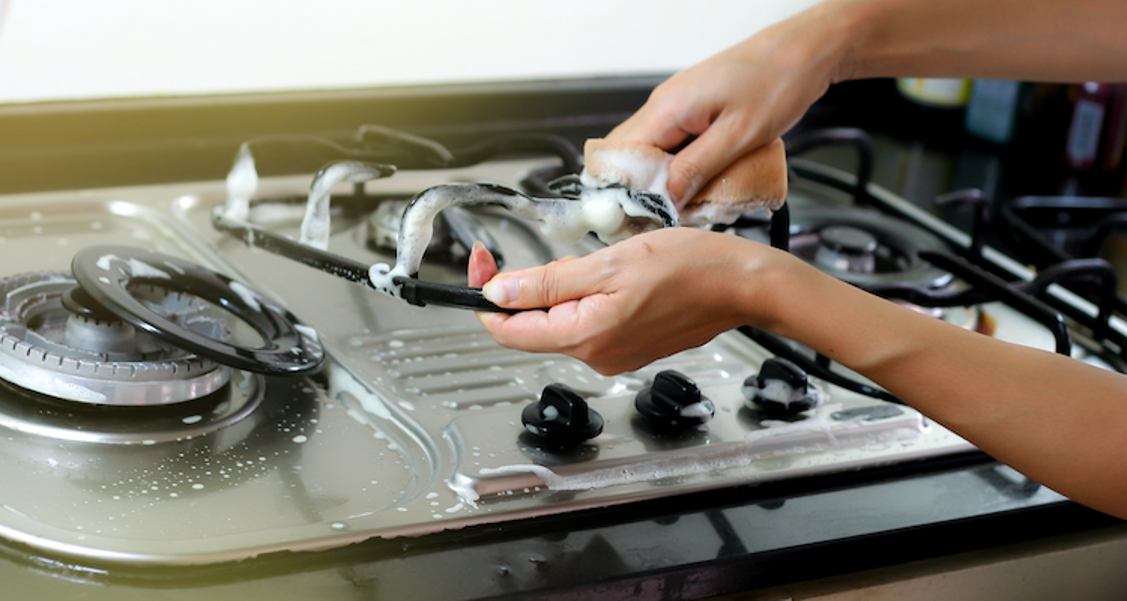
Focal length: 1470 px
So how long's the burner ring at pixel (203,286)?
13.5 cm
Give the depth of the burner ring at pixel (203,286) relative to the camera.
75.9 cm
